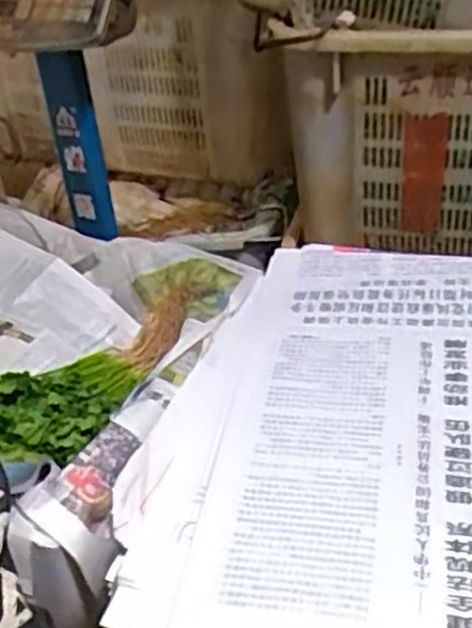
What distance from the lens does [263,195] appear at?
4.491ft

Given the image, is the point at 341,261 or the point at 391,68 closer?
the point at 341,261

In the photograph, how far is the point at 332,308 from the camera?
1.497ft

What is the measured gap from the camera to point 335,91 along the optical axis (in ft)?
3.463

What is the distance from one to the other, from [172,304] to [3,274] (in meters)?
0.228

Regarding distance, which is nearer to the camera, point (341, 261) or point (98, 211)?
point (341, 261)

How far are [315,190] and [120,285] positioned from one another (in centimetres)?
35.5

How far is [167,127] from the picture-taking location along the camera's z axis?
1.382m

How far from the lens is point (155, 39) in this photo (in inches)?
51.55

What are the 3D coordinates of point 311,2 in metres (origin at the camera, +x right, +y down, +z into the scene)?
(0.096, -0.397, 1.002)

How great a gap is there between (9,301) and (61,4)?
34.8 cm

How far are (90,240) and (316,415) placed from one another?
0.669 metres

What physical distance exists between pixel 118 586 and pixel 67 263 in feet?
2.337

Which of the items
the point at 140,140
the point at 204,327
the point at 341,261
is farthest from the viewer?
the point at 140,140

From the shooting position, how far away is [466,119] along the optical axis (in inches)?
40.37

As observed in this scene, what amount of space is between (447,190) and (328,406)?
0.789 meters

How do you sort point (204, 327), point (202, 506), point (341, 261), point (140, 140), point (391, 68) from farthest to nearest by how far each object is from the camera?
point (140, 140) → point (391, 68) → point (204, 327) → point (341, 261) → point (202, 506)

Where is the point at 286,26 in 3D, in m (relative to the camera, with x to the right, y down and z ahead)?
(0.064, -0.362, 0.986)

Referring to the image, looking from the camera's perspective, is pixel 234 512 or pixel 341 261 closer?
pixel 234 512

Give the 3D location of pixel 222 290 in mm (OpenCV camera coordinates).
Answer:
(-15, -26, 871)

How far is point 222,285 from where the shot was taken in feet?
2.868

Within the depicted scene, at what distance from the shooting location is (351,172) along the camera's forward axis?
1081 mm

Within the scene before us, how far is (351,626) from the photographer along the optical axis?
290 mm
